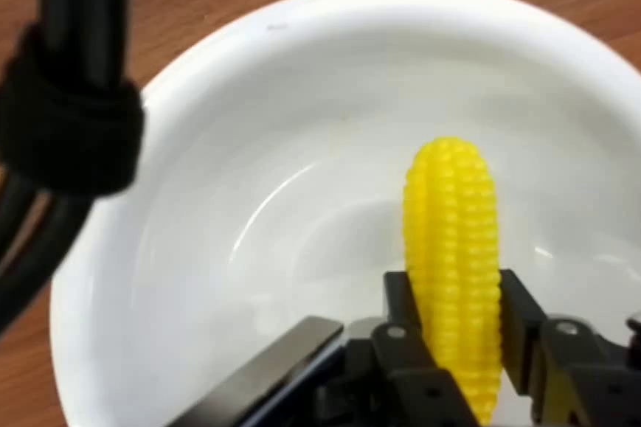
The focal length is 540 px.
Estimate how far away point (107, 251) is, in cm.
17.0
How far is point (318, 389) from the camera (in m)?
0.11
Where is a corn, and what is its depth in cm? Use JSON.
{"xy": [451, 223], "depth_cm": 15.3}
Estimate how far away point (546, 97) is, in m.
0.18
